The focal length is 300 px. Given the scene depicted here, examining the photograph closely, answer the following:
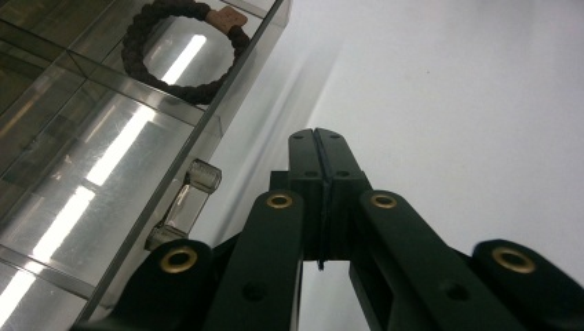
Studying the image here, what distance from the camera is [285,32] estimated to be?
7.82 inches

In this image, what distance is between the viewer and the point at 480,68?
0.647 ft

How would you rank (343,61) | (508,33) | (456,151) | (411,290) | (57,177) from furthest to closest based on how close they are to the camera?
(508,33)
(343,61)
(456,151)
(57,177)
(411,290)

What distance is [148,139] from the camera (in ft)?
0.524

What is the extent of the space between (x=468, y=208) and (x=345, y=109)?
3.36 inches

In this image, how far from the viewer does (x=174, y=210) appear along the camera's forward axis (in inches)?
3.99

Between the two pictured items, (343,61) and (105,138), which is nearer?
(105,138)

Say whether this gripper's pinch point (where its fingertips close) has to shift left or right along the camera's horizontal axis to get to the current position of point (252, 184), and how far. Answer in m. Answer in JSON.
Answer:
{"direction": "left", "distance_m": 0.030}

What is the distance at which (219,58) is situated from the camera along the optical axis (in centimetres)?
18.6

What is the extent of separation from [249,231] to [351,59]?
0.521 feet

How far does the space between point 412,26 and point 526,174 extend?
0.395ft

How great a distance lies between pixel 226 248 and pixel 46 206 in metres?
0.125

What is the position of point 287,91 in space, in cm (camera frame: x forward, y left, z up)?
(17.9, 0.3, 4.4)

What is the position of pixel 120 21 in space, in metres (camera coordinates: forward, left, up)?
(0.156, 0.090, 0.076)

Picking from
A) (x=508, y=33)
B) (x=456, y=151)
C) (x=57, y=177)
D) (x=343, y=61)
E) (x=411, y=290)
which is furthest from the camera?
(x=508, y=33)

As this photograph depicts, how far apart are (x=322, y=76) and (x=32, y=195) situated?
166 millimetres

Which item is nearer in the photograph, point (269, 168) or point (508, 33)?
point (269, 168)

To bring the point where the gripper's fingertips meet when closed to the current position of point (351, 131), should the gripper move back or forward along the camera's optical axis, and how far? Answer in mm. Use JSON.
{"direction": "forward", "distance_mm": 59}

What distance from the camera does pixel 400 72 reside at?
0.626 ft

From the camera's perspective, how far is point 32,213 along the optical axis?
5.51 inches

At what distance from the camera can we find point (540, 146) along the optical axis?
6.90 inches

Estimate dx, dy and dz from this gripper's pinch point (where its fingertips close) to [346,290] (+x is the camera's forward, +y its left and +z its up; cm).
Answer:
(2.3, -1.5, -5.4)

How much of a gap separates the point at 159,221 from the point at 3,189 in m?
0.089

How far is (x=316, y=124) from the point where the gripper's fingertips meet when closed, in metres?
0.064

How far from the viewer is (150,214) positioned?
89mm

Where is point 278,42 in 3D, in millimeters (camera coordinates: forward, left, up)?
(195, 9, 81)

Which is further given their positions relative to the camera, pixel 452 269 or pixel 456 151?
pixel 456 151
